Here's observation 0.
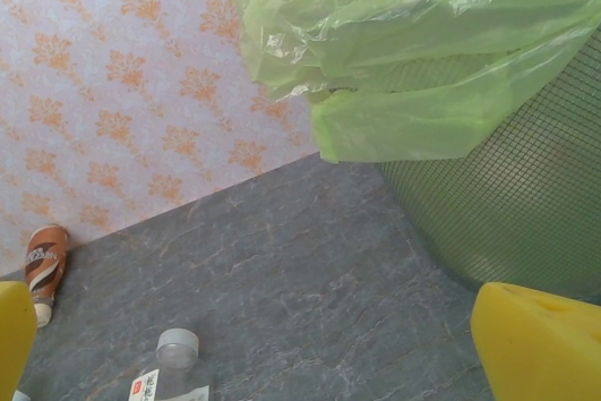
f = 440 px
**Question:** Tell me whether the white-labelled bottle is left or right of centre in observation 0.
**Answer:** Left

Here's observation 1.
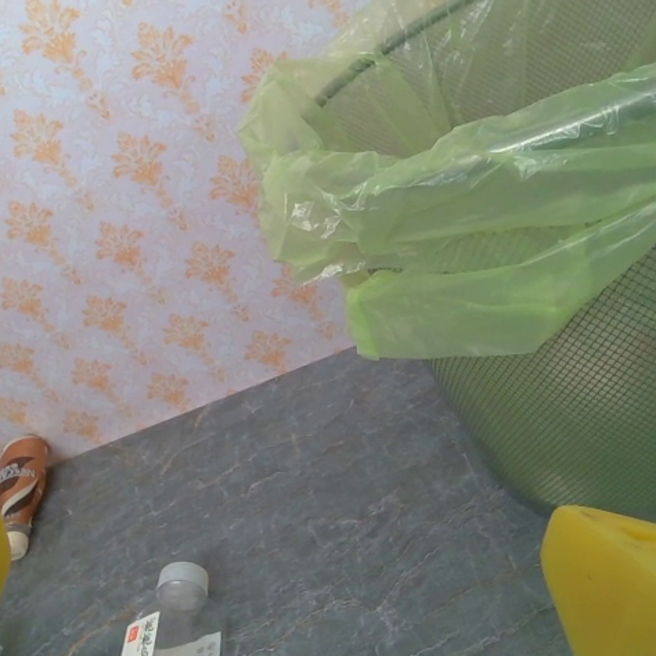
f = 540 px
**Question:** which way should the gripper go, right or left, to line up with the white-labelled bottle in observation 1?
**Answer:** Left

